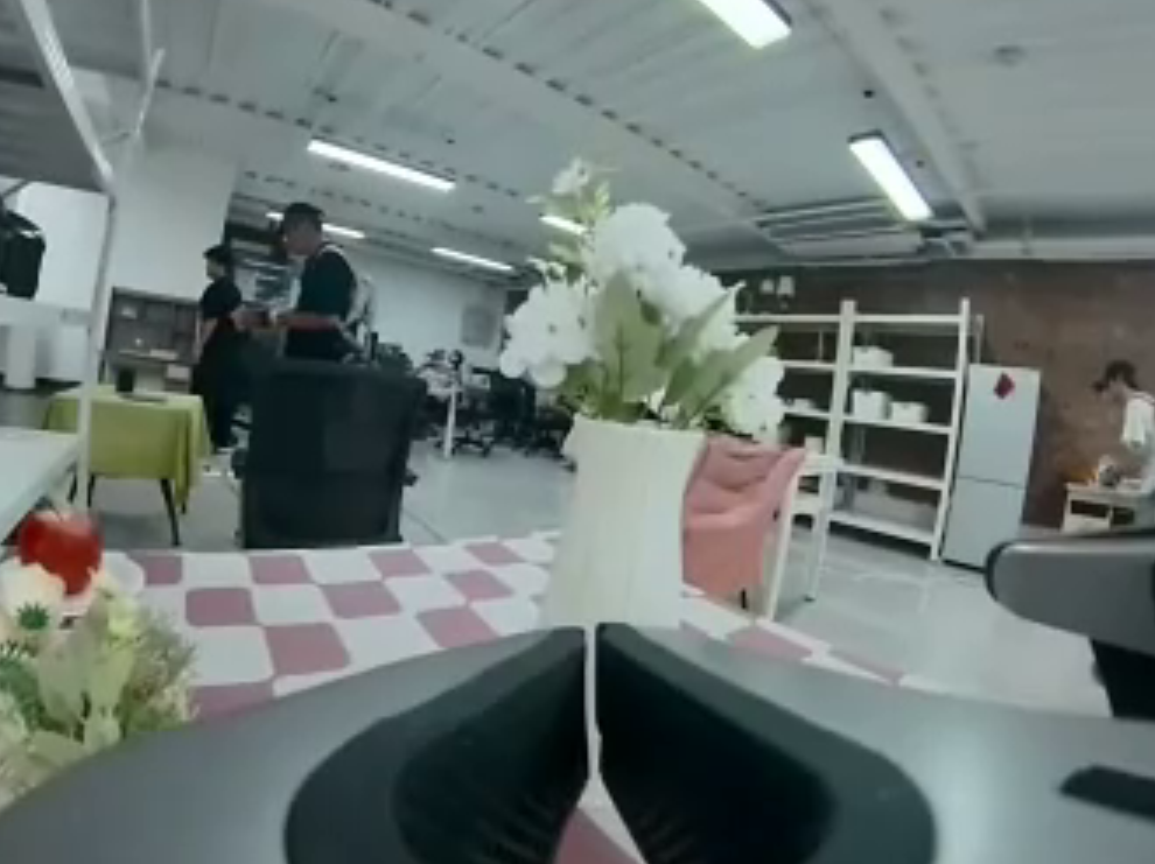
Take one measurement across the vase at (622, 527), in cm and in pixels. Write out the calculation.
True size ≈ 6.5 cm
Opposite edges: (568, 521), (679, 534)
Size in the image = √((679 − 568)² + (534 − 521)²) = 112 px
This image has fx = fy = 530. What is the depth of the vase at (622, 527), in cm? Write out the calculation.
Depth = focal length × true size ÷ size in the image = 530 × 6.5 ÷ 112 = 30.8 cm
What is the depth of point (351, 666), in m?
0.385
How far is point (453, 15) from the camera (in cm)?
252.8
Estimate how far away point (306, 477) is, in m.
1.417
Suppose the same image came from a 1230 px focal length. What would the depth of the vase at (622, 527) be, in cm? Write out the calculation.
Depth = focal length × true size ÷ size in the image = 1230 × 6.5 ÷ 112 = 71.4 cm
